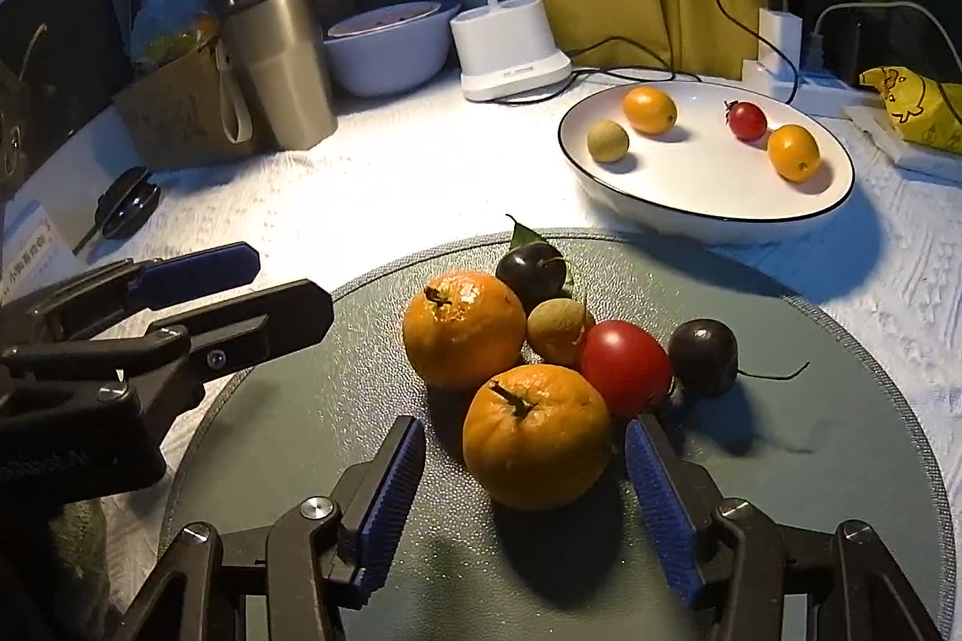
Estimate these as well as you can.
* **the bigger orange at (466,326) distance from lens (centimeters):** 13.5
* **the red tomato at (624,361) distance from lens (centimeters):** 12.7
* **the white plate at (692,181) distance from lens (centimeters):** 22.4
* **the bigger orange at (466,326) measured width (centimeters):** 4.0
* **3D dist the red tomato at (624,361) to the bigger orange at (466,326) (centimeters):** 4.9
